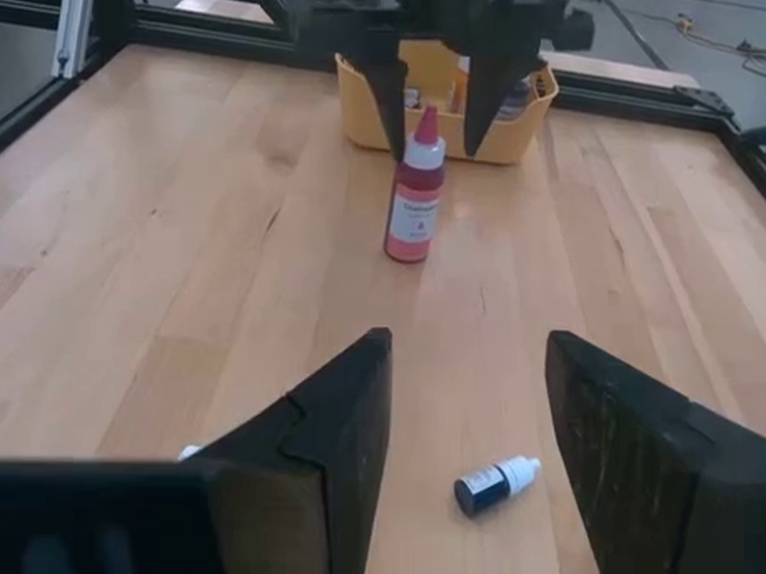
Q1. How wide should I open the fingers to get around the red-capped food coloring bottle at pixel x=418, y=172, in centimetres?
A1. About 3.3 centimetres.

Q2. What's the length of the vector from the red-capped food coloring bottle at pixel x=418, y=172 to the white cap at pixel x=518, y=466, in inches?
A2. About 7.6 inches.

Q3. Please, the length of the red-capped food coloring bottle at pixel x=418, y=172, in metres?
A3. About 0.113 metres.

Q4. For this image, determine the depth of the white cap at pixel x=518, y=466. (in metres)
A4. About 0.280 metres.

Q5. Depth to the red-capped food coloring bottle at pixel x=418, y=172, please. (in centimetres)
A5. About 36.1 centimetres.

